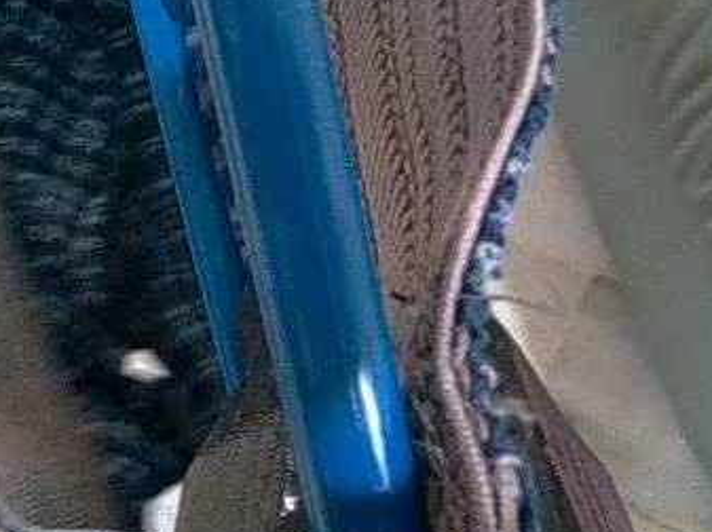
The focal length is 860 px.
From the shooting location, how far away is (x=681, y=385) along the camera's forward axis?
78.1 cm

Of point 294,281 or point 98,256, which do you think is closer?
point 294,281

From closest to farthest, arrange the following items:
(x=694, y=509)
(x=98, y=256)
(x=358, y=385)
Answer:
(x=358, y=385) → (x=98, y=256) → (x=694, y=509)

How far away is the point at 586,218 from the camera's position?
2.975 ft

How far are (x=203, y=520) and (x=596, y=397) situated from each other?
82.6cm

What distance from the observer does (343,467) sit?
0.201 feet

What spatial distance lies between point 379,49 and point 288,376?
0.124 feet

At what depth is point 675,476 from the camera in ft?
2.742

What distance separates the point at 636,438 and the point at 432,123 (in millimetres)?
826

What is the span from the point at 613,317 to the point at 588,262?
0.061 metres

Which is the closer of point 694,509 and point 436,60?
point 436,60

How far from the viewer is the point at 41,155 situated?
165 millimetres

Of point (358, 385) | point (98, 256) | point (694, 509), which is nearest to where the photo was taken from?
point (358, 385)

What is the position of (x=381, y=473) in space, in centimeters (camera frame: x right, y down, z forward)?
(0.2, 1.5, 6.2)

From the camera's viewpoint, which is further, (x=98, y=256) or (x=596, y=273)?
(x=596, y=273)

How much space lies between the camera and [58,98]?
0.166m

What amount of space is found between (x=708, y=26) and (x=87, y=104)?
50.3 centimetres

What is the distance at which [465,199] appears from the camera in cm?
7.2

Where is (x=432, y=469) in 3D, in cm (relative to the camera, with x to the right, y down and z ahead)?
(0.6, 1.5, 6.4)

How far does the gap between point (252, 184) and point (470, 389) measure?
0.072ft

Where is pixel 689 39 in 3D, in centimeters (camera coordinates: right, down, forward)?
(22.1, -15.1, 58.2)

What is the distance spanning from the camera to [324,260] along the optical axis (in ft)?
0.200

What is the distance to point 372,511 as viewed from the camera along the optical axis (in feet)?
0.202
